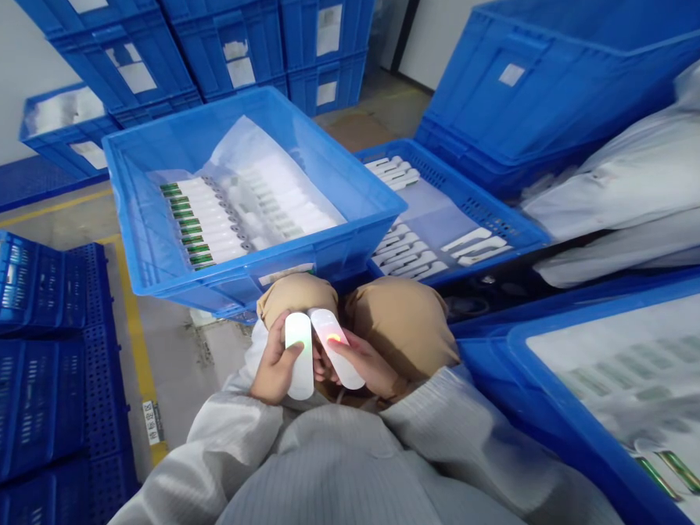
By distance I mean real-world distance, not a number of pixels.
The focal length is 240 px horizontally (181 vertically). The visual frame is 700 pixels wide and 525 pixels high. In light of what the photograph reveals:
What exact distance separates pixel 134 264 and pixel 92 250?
102.1 centimetres

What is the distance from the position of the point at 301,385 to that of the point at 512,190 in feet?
4.032

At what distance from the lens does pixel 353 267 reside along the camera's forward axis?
1.992 feet

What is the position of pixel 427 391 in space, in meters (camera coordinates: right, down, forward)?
(0.084, 0.194, 0.307)

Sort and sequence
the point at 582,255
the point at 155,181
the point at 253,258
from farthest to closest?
the point at 582,255, the point at 155,181, the point at 253,258

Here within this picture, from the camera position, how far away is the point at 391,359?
1.217 ft

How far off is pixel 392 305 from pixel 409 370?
0.396 ft

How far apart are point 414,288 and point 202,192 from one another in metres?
0.576

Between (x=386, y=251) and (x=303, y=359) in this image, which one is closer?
(x=303, y=359)

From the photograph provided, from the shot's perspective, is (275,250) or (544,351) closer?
(275,250)

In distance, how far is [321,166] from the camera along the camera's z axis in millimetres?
530

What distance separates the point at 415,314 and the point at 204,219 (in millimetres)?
516

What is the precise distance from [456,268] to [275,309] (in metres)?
0.531

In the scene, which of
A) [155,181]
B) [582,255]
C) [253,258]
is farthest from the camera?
[582,255]

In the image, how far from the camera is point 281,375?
0.280 meters

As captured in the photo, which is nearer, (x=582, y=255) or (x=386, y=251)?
(x=386, y=251)

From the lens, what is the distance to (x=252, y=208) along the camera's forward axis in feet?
1.983

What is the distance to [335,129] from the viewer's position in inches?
54.75

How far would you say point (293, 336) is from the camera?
12.95 inches

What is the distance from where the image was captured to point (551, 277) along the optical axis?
820mm

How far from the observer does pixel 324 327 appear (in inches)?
13.69

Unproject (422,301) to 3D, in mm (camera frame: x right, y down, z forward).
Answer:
(104, 79, 420)

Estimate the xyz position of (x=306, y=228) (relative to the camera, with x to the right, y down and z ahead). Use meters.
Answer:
(-0.104, -0.108, 0.581)
